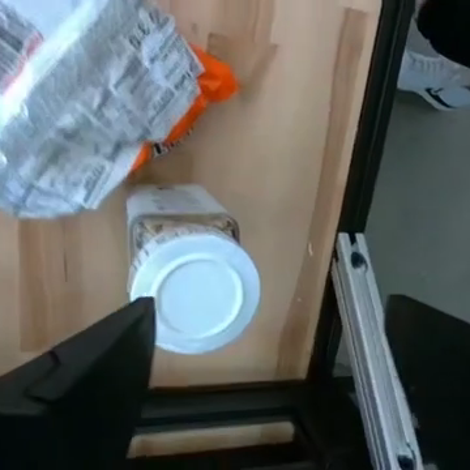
<question>Left or right: where is the white lid at 192,299 relative to the jaws?
A) right
B) left</question>
<answer>B) left</answer>
<question>Along the line the hand is pointing, how far ahead of the fingertips does the white lid at 192,299 lie?
A) 4.0 cm
B) 6.0 cm
C) 2.7 cm</question>
<answer>C) 2.7 cm</answer>
